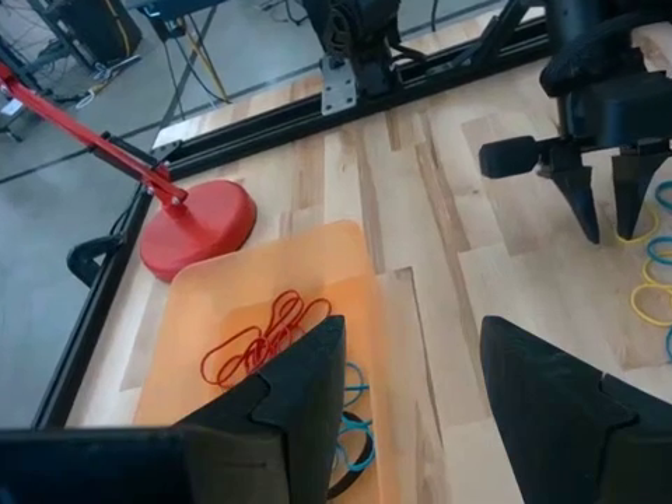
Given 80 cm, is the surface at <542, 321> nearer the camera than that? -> yes
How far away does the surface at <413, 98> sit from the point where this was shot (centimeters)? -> roughly 59.6 cm
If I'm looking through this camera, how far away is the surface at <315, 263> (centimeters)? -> roughly 42.9 cm
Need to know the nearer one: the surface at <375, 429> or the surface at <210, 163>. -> the surface at <375, 429>
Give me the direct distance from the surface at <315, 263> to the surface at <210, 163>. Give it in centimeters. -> roughly 32.2 cm
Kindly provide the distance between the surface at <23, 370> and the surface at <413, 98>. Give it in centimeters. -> roughly 206.1 cm
